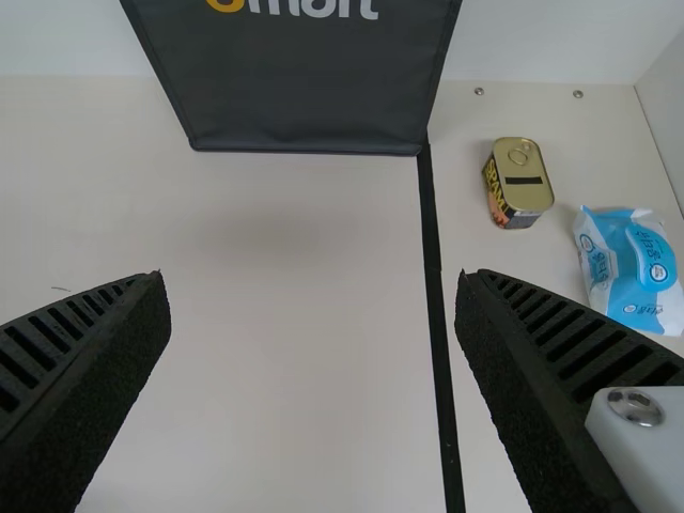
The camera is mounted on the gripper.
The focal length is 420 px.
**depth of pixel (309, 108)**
0.479 meters

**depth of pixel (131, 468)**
0.385 meters

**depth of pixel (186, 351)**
0.432 meters

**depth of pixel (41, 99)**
0.575 meters

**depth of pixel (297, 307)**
0.454 meters

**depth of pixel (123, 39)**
0.547 meters

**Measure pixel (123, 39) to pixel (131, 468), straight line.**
0.518 meters

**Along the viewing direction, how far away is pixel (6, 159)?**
0.531 meters

